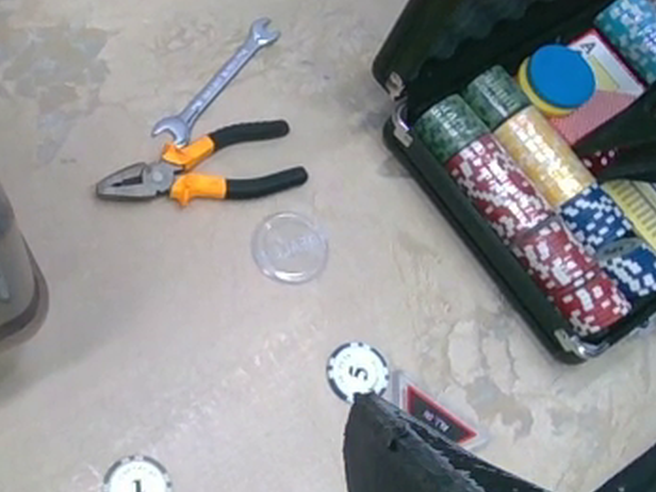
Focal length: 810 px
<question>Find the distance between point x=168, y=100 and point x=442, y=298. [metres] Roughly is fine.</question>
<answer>approx. 0.23 m</answer>
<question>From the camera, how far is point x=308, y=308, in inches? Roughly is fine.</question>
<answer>approx. 21 in</answer>
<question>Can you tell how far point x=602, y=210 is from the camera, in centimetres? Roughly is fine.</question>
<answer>approx. 58 cm</answer>
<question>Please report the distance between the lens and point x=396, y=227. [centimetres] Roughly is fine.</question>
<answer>approx. 58 cm</answer>
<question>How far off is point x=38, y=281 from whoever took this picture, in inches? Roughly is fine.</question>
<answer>approx. 14 in</answer>
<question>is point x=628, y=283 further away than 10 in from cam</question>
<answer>yes</answer>
